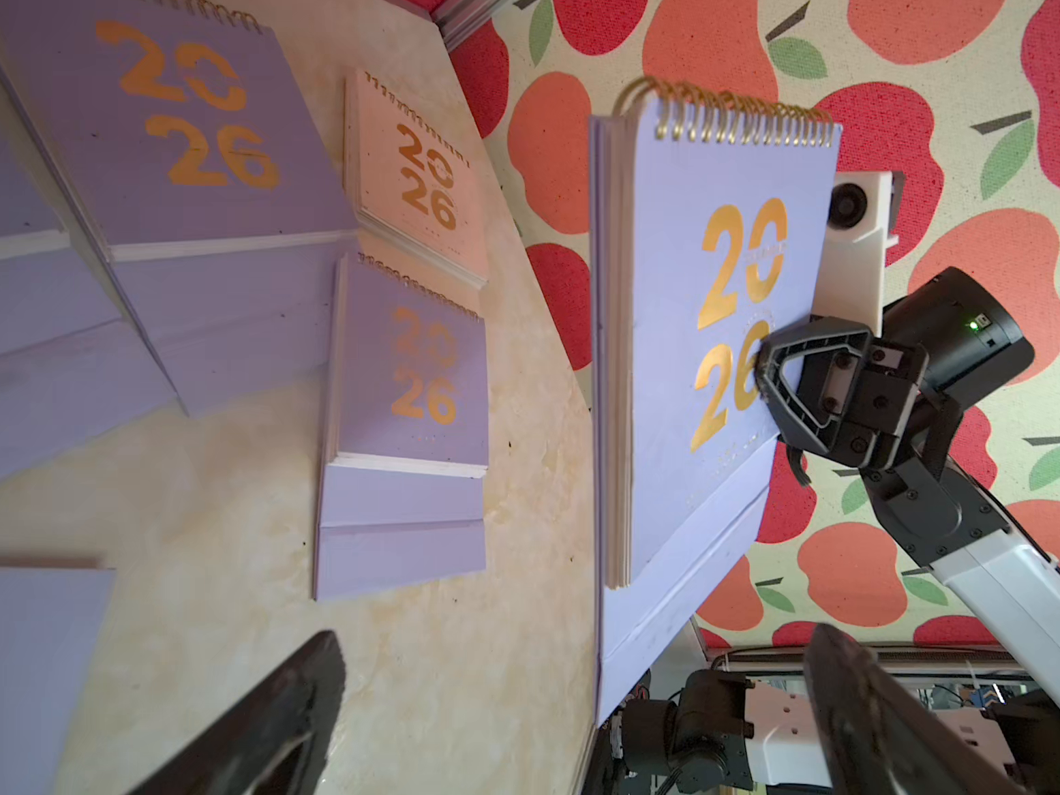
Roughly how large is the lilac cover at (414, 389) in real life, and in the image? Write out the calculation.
Real span ≈ 13.2 cm
Opposite edges: (412, 458), (417, 288)
Apparent span = √((417 - 412)² + (458 - 288)²) = 170 px
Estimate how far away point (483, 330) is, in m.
0.445
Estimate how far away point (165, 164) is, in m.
0.240
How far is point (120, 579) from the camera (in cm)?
19.7
